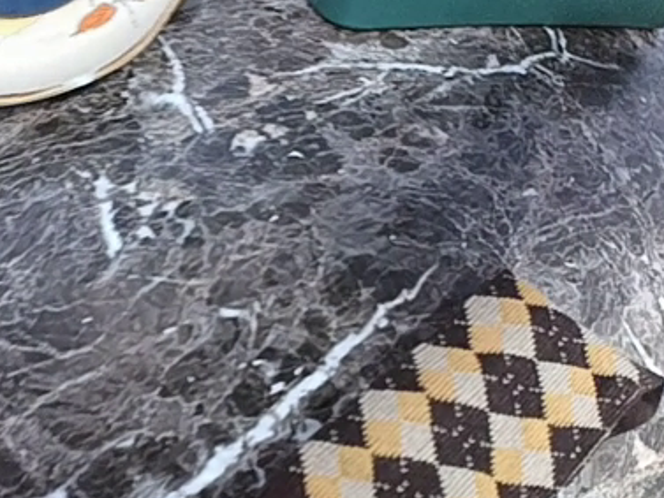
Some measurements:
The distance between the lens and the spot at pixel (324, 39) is 31cm.
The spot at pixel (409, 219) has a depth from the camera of 26cm.
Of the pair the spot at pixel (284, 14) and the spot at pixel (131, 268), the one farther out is the spot at pixel (284, 14).
